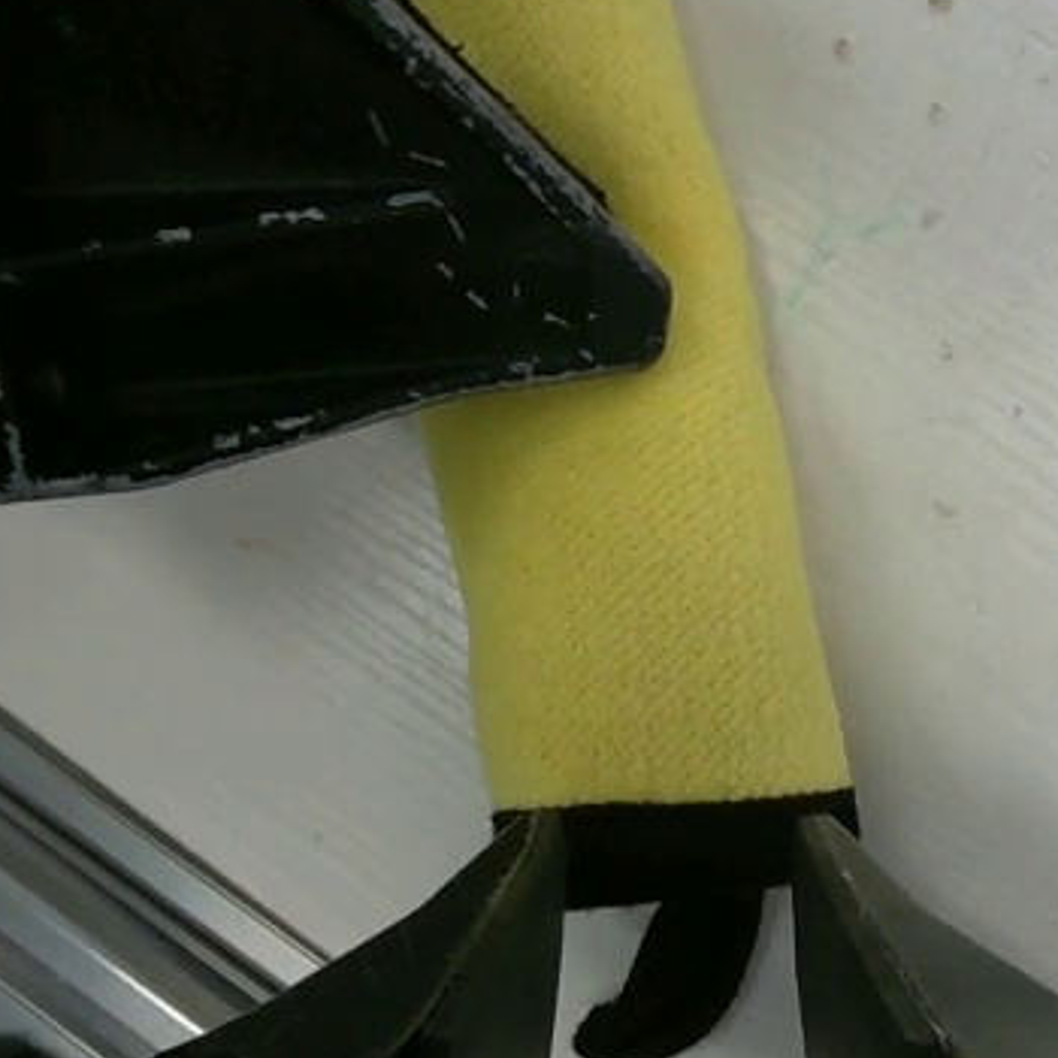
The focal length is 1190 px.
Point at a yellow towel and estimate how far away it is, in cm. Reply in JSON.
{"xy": [651, 684], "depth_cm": 16.6}
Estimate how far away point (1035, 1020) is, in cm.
8.3
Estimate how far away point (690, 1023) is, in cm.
19.4
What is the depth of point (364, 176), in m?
0.124
